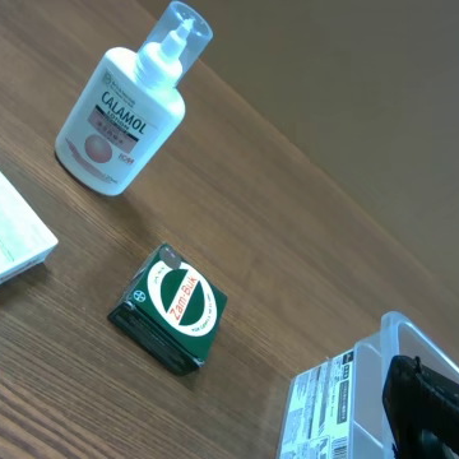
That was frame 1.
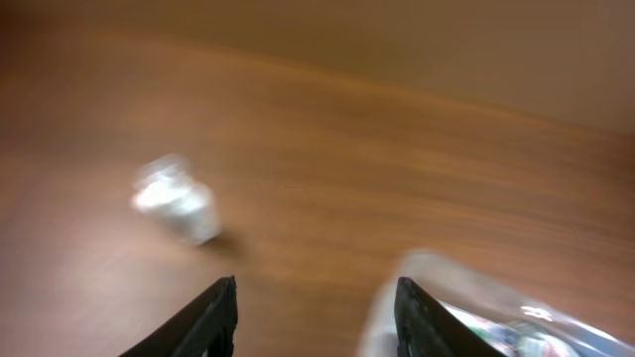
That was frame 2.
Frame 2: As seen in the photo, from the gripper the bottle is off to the left.
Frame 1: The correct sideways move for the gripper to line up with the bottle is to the left.
